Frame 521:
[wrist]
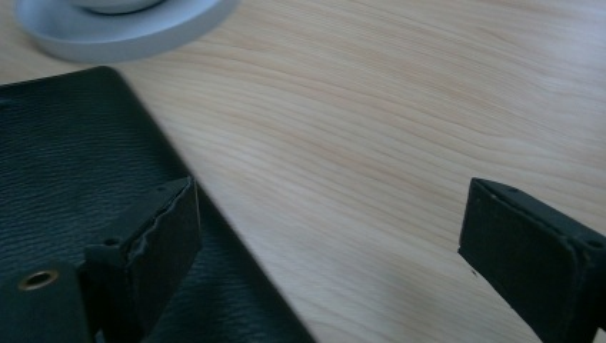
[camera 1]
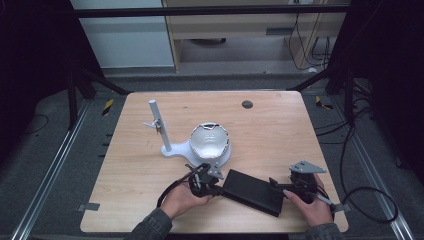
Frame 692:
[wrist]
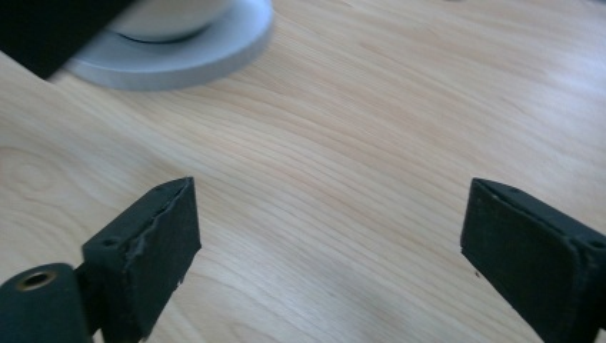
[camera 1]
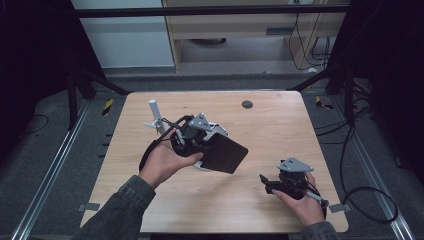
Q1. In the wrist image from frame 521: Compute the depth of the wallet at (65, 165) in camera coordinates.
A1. The depth is 13.3 centimeters.

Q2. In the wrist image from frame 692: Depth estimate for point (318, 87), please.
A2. Depth: 21.9 centimeters.

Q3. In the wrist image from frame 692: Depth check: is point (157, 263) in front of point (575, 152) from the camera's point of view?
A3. yes

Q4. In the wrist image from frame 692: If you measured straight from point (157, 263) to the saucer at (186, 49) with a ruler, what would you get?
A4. My estimate is 18.8 centimeters.

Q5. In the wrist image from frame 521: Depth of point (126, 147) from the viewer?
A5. 13.9 centimeters, roughly.

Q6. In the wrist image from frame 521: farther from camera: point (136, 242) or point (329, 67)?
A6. I think point (329, 67).

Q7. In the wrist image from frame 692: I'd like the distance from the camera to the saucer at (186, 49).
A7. About 21.4 centimeters.

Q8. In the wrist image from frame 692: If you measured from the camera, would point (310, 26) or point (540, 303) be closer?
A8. That would be point (540, 303).

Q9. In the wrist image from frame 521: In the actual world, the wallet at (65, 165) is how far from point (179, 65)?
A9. Estimated: 10.1 centimeters.

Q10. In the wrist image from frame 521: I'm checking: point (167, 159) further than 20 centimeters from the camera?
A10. no

